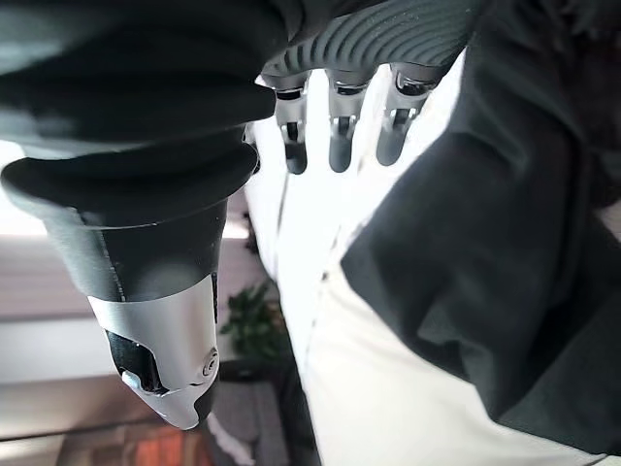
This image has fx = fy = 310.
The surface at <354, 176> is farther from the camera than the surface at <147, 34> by 48.0 cm.
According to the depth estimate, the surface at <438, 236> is 22.8 cm from the camera.
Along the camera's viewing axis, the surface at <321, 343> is 64.9 cm out.
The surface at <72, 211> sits 5.1 cm from the camera.
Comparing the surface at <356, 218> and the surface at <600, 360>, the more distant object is the surface at <356, 218>.
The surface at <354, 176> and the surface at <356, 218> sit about 7.3 cm from each other.
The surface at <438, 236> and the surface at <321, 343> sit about 47.4 cm from each other.
